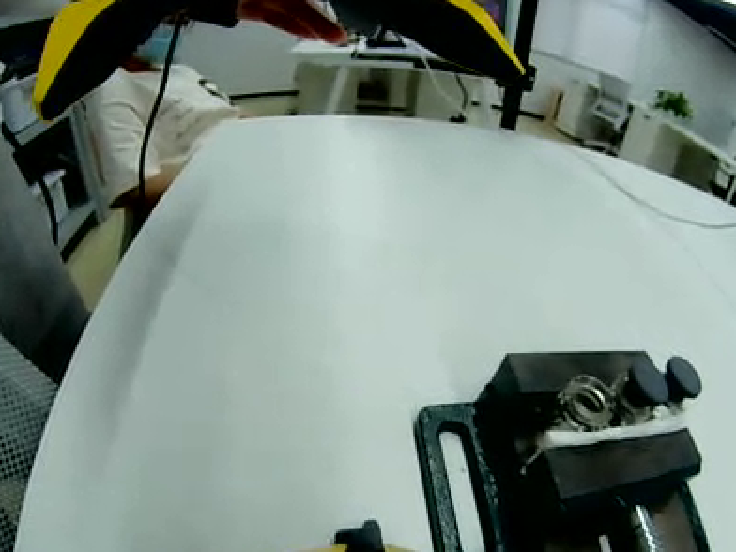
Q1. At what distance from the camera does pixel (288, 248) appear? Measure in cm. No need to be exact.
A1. 26 centimetres.

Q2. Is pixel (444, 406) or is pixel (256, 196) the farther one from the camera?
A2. Pixel (256, 196).

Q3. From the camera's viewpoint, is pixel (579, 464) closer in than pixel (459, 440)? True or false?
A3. True.

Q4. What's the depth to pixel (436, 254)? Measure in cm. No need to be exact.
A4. 27 centimetres.

